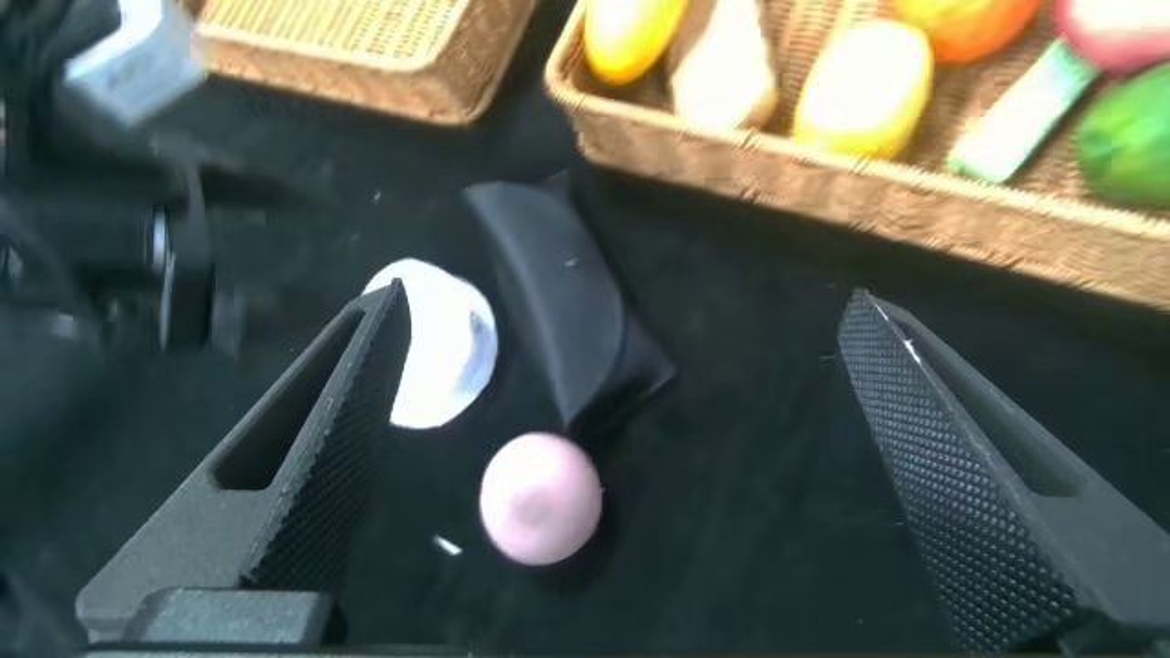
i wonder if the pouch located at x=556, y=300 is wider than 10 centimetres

No

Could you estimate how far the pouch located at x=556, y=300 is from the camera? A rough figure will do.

About 35 centimetres

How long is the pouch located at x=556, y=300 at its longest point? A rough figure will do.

About 16 centimetres

